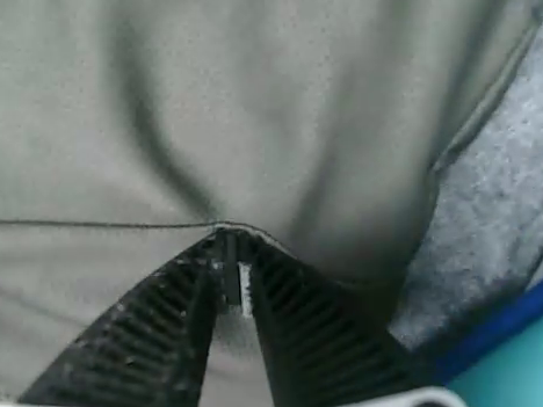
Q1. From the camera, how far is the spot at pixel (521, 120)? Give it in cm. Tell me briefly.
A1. About 10.9 cm.

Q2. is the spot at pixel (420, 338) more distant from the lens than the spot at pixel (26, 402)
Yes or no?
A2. Yes

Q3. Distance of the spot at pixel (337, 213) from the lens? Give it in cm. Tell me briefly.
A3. Somewhere near 12.0 cm.

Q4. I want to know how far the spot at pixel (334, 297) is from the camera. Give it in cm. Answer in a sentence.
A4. The depth is 10.9 cm.

